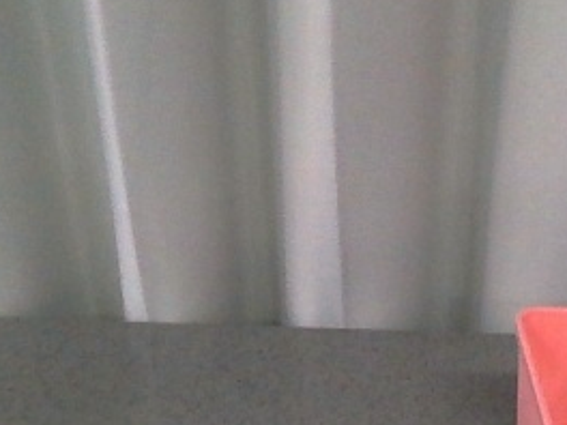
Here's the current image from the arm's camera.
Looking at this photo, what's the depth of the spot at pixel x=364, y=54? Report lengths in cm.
60

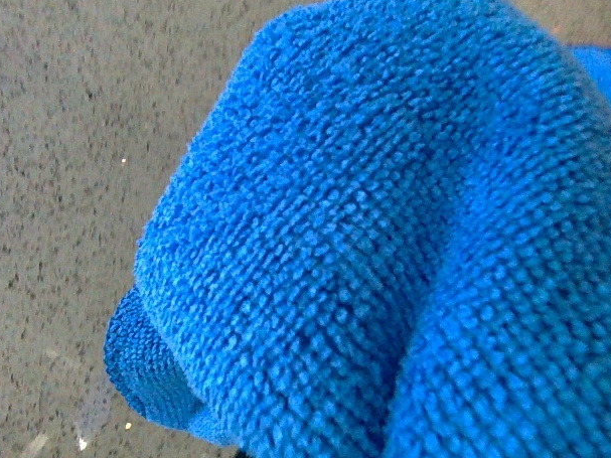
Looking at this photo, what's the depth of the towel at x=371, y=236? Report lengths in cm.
6

